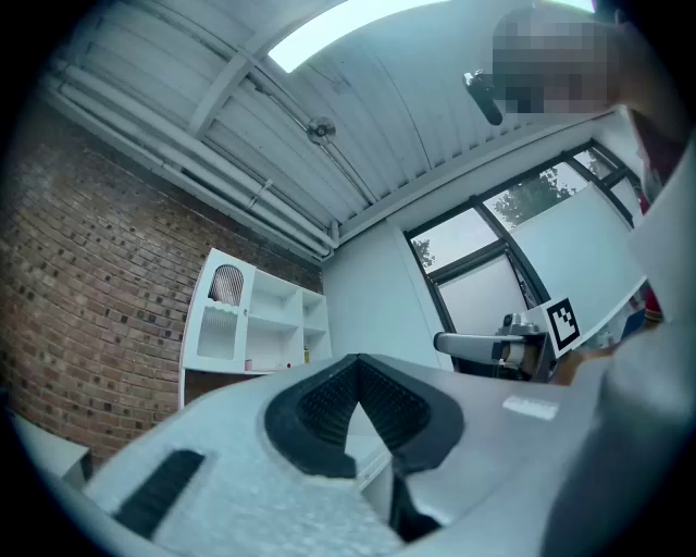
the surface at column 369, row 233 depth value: 2.0 m
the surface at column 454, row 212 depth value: 1.7 m
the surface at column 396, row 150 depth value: 1.4 m
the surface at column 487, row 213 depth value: 1.4 m
